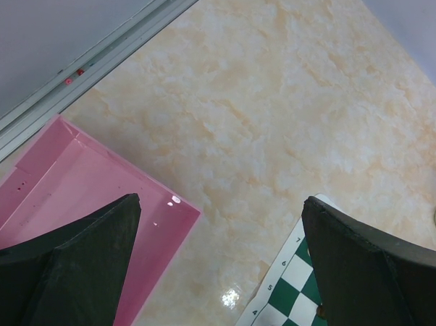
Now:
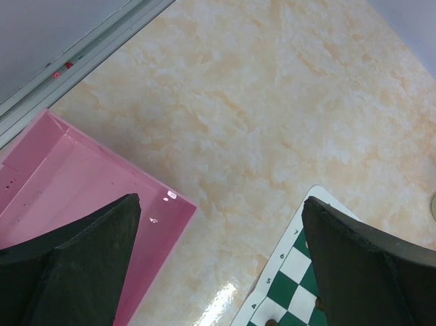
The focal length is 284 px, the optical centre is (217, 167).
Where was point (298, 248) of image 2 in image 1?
[299, 255]
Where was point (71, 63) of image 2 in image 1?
[82, 71]
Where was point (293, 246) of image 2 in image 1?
[295, 253]
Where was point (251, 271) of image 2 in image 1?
[253, 277]
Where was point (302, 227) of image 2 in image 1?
[304, 235]
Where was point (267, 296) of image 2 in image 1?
[268, 302]
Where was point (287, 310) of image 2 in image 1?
[288, 317]
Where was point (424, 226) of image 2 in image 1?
[428, 237]
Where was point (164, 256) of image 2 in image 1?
[168, 259]
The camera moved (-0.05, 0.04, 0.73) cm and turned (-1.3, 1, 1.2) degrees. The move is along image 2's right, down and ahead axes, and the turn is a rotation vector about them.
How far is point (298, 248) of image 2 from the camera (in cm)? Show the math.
In image 1: (299, 255)
Lens distortion: small
With the camera's turn undone = (299, 255) rotated by (1.3, -1, -1.2) degrees = (295, 246)
Shift in x = 295 - 298 = -3 px, too small to triangulate
Estimated depth: about 38.5 cm
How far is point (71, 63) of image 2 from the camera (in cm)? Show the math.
In image 1: (82, 71)
Lens distortion: small
With the camera's turn undone = (82, 71) rotated by (1.3, -1, -1.2) degrees = (73, 66)
Shift in y = 66 - 63 = 3 px, too small to triangulate
Estimated depth: about 35.0 cm
